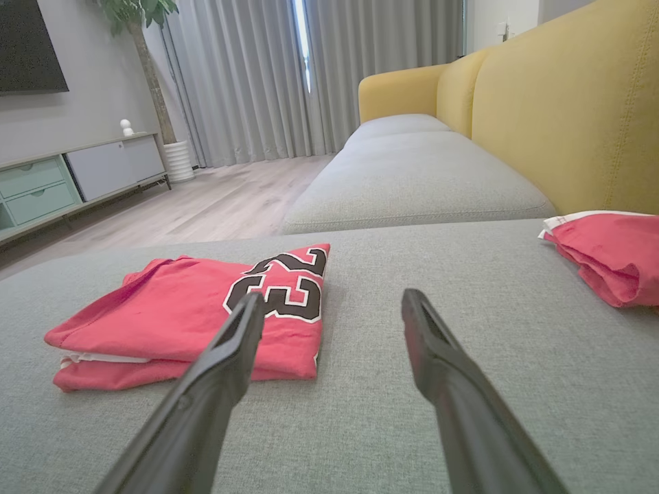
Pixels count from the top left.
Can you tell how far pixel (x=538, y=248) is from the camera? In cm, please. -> 36.2
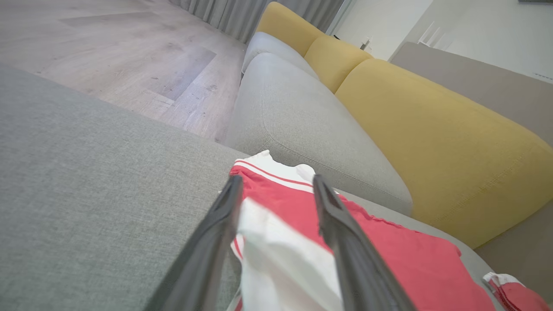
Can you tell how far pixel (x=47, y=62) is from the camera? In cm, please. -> 75.2
